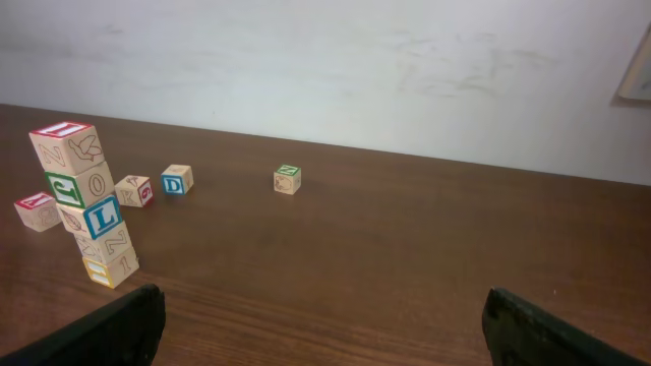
Q: Is the gripper going to be short of the pale block seen at (37, 206) even after moving 12 centimetres in the direction it points?
(A) No (B) Yes
A: (B) Yes
Q: Relative to my gripper, is the pale block seen at (37, 206) on the left or the right?
(A) left (B) right
A: (A) left
